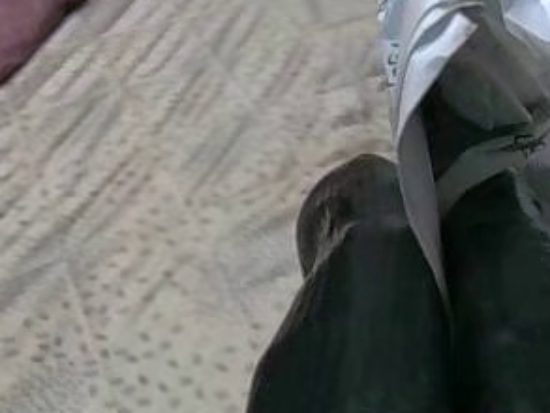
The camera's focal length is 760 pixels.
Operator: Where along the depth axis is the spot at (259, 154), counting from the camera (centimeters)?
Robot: 64.7 centimeters
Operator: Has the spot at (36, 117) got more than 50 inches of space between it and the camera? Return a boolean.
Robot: false
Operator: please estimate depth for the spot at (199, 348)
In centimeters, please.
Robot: 52.0 centimeters
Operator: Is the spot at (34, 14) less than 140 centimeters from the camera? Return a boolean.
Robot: true
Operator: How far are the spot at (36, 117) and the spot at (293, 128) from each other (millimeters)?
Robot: 234 millimeters
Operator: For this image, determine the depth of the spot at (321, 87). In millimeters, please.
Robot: 705 millimeters
